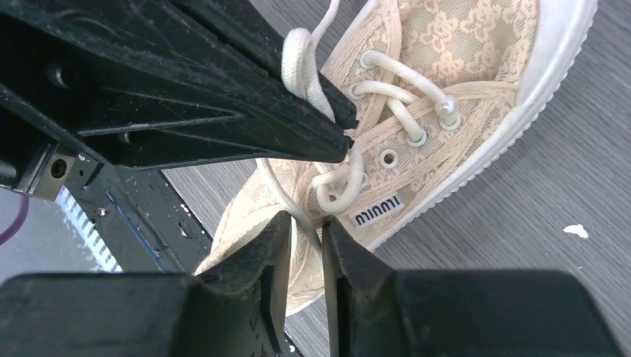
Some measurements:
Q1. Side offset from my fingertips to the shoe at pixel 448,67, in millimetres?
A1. 67 right

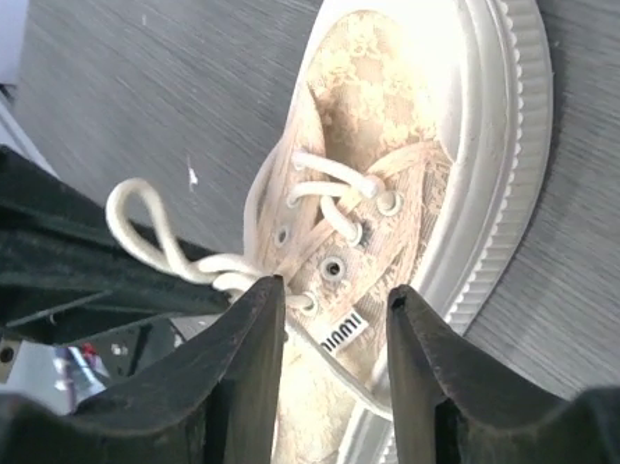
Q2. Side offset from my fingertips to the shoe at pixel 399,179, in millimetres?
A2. 21 right

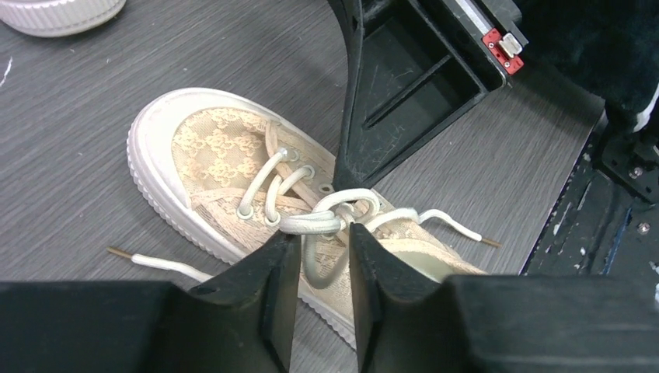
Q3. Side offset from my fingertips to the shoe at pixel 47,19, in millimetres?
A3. 185 left

